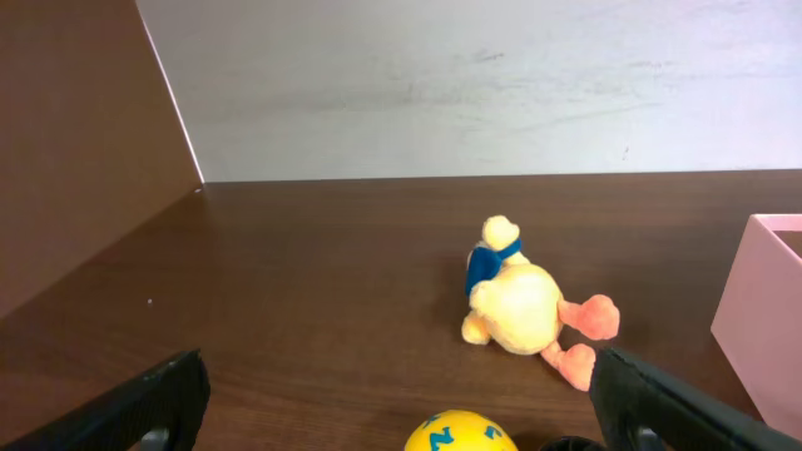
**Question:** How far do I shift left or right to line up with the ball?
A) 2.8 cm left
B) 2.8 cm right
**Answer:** B

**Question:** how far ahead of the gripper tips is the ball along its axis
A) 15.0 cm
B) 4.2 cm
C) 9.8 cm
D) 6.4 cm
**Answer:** D

